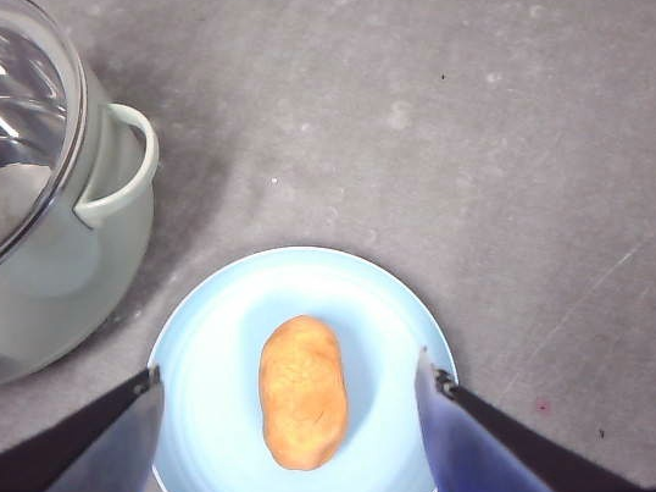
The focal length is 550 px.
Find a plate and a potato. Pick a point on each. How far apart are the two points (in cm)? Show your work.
Plate: pixel (216, 470), depth ≈ 8.3 cm
Potato: pixel (295, 369), depth ≈ 31.6 cm
Offset in the image plane ≈ 2.9 cm
Depth offset = 31.6 - 8.3 = 23.3 cm
Distance = √(offset in the image plane² + depth offset²) = √(2.9² + 23.3²) = 23.5 cm
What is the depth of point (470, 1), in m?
0.488
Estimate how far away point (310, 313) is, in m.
0.383
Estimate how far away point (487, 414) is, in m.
0.090
